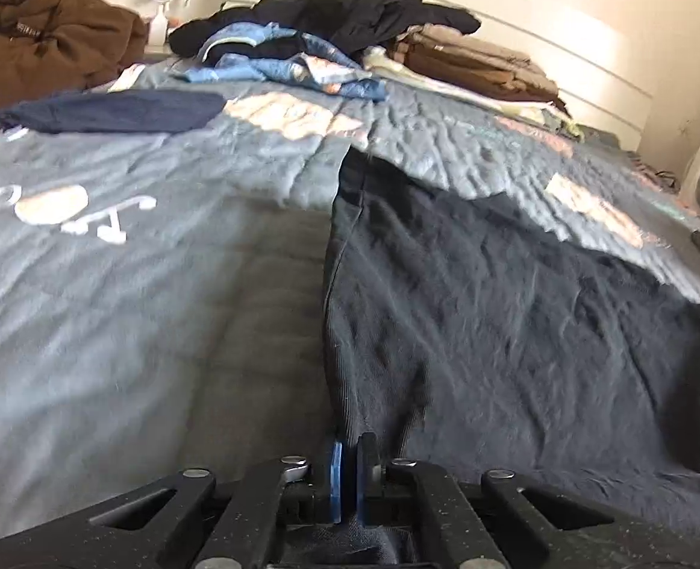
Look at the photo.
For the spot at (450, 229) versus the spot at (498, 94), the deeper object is the spot at (498, 94).
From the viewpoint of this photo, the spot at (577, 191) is 75.2 centimetres away.
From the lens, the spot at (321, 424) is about 20.1 centimetres away.
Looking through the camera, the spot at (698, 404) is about 26.2 centimetres away.
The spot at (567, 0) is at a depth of 136.4 centimetres.
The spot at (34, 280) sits 22.8 centimetres from the camera.
